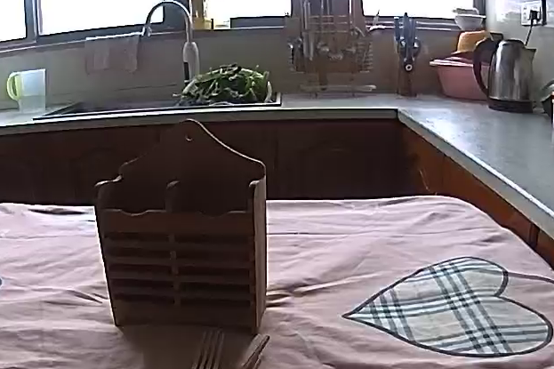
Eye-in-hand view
> If you counted objects on each side of the photo's vertical midline, which side's count, right or left, would leave out the slatted wooden utensil holder near (180, 220)?
right
> Pushing it toward the image centre, which direction does the kettle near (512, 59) go: left or right?
left
